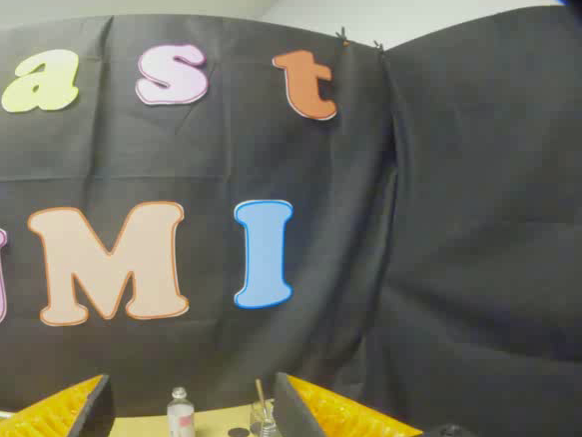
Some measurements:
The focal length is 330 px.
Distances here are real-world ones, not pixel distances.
- Distance (the spot at (x=11, y=242), the spot at (x=443, y=227)): 111.7 cm
- the spot at (x=147, y=88) depth estimate: 75.1 cm
- the spot at (x=443, y=227) or the spot at (x=44, y=302) nearer camera: the spot at (x=44, y=302)
- further back: the spot at (x=11, y=242) or the spot at (x=314, y=88): the spot at (x=314, y=88)
- the spot at (x=13, y=163) camera range: 55.0 cm
- the spot at (x=147, y=88) distance from the spot at (x=44, y=302): 70.1 cm
